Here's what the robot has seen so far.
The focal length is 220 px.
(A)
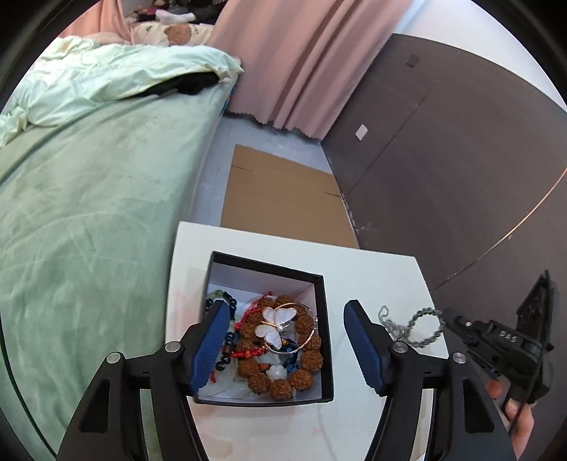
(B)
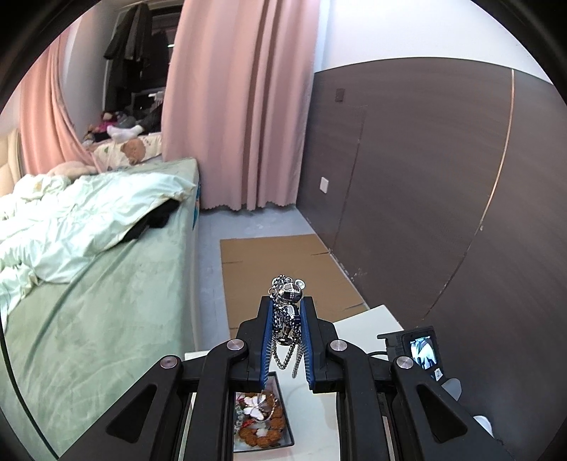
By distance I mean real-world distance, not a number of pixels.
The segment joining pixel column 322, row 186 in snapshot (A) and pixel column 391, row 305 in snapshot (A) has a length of one hundred six centimetres.
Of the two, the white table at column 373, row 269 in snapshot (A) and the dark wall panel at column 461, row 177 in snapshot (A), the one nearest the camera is the white table.
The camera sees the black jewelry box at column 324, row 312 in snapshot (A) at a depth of eighteen centimetres.
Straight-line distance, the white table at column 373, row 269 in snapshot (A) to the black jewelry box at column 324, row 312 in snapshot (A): eighteen centimetres.
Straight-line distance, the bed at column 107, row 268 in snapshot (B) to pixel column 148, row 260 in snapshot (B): thirteen centimetres.
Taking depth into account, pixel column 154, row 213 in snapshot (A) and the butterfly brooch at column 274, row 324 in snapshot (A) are nineteen centimetres apart.
